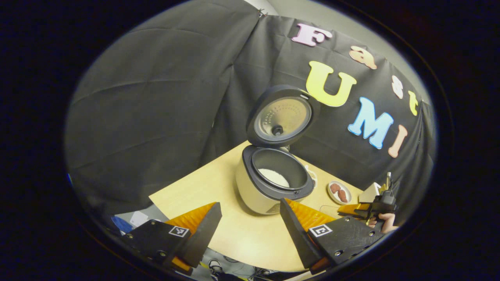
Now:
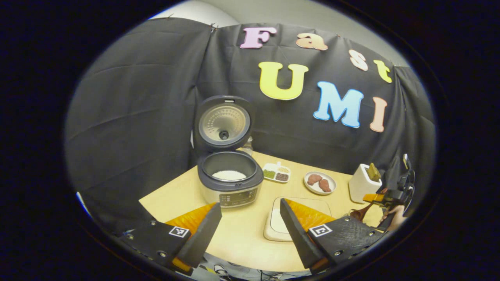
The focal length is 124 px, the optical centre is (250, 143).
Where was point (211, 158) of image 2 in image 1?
[260, 154]
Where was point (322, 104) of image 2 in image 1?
[358, 118]
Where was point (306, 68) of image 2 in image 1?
[354, 81]
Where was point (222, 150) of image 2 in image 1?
[268, 147]
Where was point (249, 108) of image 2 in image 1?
[315, 110]
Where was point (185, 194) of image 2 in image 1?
[212, 192]
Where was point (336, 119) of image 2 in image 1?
[365, 136]
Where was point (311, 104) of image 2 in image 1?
[348, 116]
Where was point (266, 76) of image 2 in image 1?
[315, 76]
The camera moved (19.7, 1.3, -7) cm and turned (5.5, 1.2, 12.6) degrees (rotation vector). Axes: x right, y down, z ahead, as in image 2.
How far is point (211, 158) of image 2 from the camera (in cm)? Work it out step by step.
Same point in image 1: (260, 154)
Lens distortion: small
With the camera's turn undone = (260, 154) rotated by (-5.5, -1.2, -12.6) degrees = (261, 164)
Shift in x = 261 − 211 = 50 px
Pixels from centre = 261 − 250 = 11 px
Depth = (focal length × move right − pixels from centre × move ahead) / shift = (124 × 19.7 − 11 × (-7)) / 50 = (2442.8 − (-77)) / 50 = 2519.8 / 50 = 50.4 cm
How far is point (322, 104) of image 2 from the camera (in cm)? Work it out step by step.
Same point in image 1: (358, 118)
Lens distortion: too large to triangulate
Depth ≈ 73.9 cm
